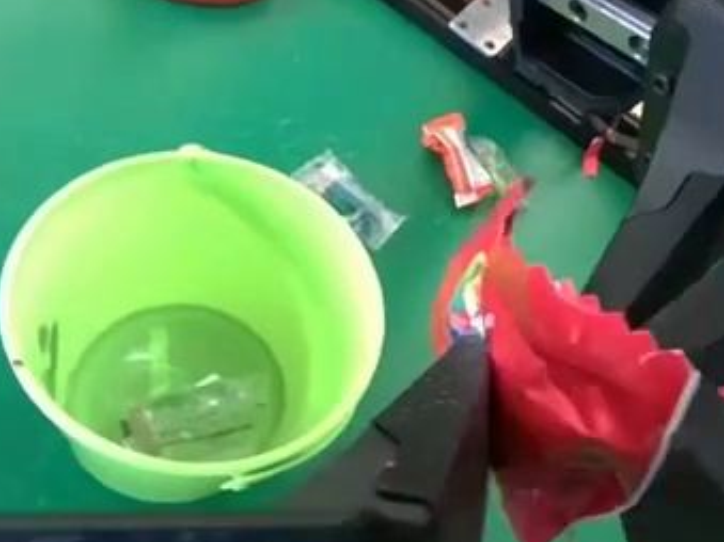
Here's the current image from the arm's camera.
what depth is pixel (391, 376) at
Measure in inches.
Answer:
17.1 inches.
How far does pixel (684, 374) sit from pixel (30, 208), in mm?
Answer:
410 millimeters.
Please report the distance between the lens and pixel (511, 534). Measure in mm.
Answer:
401 millimeters.
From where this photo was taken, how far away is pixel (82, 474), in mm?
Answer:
360 millimeters.
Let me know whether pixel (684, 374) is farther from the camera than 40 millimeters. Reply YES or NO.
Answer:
YES.
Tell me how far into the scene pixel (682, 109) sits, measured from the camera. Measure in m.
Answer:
0.120 meters.
